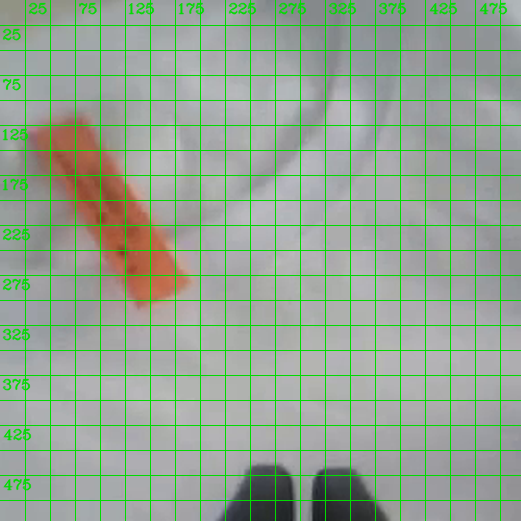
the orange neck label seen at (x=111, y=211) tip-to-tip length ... 51 mm.
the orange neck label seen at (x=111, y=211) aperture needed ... 14 mm.
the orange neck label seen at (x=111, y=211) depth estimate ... 197 mm.
